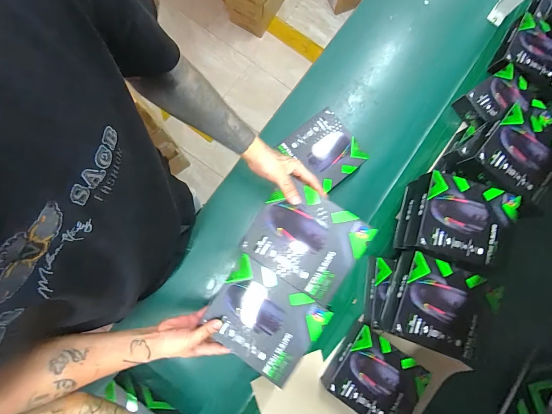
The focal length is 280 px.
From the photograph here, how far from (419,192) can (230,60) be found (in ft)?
4.148

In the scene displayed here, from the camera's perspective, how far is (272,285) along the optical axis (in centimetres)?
49.4

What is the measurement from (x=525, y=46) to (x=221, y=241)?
35.38 inches

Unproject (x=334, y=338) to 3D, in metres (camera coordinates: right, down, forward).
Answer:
(0.135, 0.303, 0.656)

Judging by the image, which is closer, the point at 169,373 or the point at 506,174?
the point at 506,174

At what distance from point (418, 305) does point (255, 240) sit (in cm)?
32.3

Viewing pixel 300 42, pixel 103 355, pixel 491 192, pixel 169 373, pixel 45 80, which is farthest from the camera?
pixel 300 42

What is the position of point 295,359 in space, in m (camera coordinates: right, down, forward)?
(0.033, 0.256, 0.477)

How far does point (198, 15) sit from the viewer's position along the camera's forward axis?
146.6cm

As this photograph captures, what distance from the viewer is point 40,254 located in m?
0.237

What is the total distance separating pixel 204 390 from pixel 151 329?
0.770 feet

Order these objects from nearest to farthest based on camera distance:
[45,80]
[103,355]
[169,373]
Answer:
[45,80], [103,355], [169,373]

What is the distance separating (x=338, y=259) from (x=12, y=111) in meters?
0.430

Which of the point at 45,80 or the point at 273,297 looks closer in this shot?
the point at 45,80

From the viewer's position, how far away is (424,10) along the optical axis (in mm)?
769

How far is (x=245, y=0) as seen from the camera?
126.6 cm

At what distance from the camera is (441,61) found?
0.758 m

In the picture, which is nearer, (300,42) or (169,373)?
(169,373)

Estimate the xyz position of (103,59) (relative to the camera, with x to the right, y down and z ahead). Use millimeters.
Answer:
(-136, -116, 223)

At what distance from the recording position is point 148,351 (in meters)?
0.469

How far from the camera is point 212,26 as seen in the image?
1.470 m

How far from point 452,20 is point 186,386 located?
3.722ft

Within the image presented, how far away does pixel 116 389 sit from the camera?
576mm
